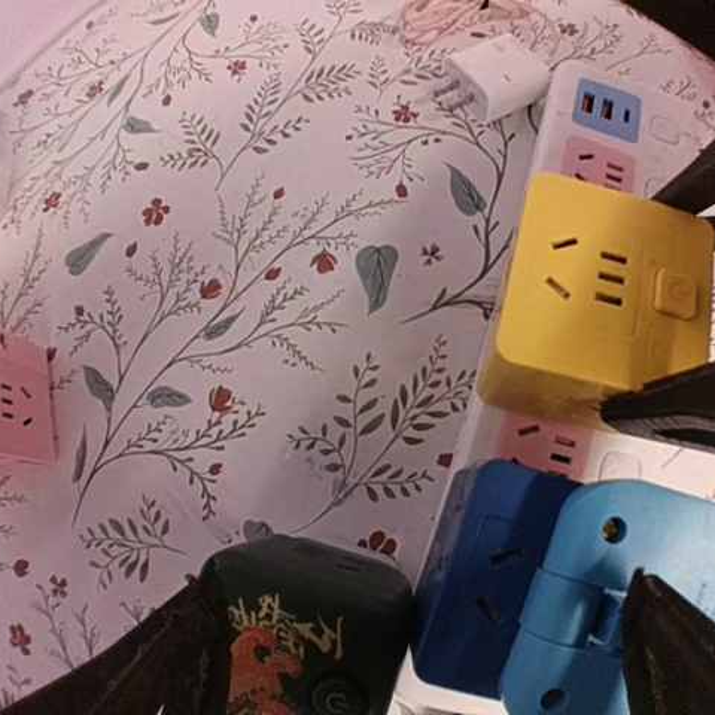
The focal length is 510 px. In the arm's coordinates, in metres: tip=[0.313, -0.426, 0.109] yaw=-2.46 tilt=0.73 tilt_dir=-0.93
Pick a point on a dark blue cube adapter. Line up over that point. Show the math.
Dark blue cube adapter: at (496, 572)
Going straight down, the gripper lands at: (423, 588)
Offset right in the image ≈ 0.017 m
Offset up in the image ≈ 0.004 m
Image right, in the arm's axes = (cos(yaw), sin(yaw)) = (cos(-2.46), sin(-2.46)) = (-0.777, -0.630)
Image up, in the arm's axes = (-sin(yaw), cos(yaw)) = (0.630, -0.777)
Move = offset right × image right + offset up × image up = 0.017 × (-0.777, -0.630) + 0.004 × (0.630, -0.777) = (-0.011, -0.014) m
New position = tip + move = (0.313, -0.426) + (-0.011, -0.014) = (0.302, -0.440) m
Length of the move = √((-0.011)² + (-0.014)²) = 0.018 m
Already lined up (within 0.02 m)? 0.018 < 0.02, so yes
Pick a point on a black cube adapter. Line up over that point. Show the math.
Black cube adapter: at (318, 626)
Going straight down, the gripper lands at: (423, 588)
Offset right in the image ≈ -0.026 m
Offset up in the image ≈ -0.010 m
Image right, in the arm's axes = (cos(yaw), sin(yaw)) = (cos(-2.46), sin(-2.46)) = (-0.777, -0.630)
Image up, in the arm's axes = (-sin(yaw), cos(yaw)) = (0.630, -0.777)
Move = offset right × image right + offset up × image up = -0.026 × (-0.777, -0.630) + (-0.010) × (0.630, -0.777) = (0.014, 0.024) m
New position = tip + move = (0.313, -0.426) + (0.014, 0.024) = (0.327, -0.402) m
Length of the move = √(0.014² + 0.024²) = 0.028 m
Already lined up (within 0.02 m)? 0.028 ≥ 0.02, so no
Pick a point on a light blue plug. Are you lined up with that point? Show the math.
Light blue plug: at (656, 525)
Going straight down, the gripper lands at: (423, 588)
Offset right in the image ≈ 0.050 m
Offset up in the image ≈ 0.014 m
Image right, in the arm's axes = (cos(yaw), sin(yaw)) = (cos(-2.46), sin(-2.46)) = (-0.777, -0.630)
Image up, in the arm's axes = (-sin(yaw), cos(yaw)) = (0.630, -0.777)
Move = offset right × image right + offset up × image up = 0.050 × (-0.777, -0.630) + 0.014 × (0.630, -0.777) = (-0.030, -0.042) m
New position = tip + move = (0.313, -0.426) + (-0.030, -0.042) = (0.283, -0.468) m
Length of the move = √((-0.030)² + (-0.042)²) = 0.052 m
Lined up (within 0.02 m)? 0.052 ≥ 0.02, so no
